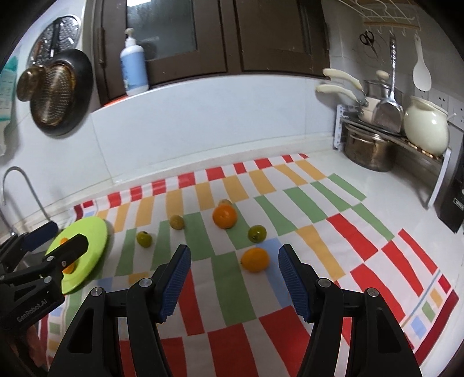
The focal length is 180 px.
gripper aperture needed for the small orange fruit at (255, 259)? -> 3.6 centimeters
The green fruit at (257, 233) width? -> 2.8 centimeters
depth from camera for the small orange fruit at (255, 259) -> 21.8 centimeters
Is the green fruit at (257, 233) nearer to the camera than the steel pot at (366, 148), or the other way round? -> The green fruit
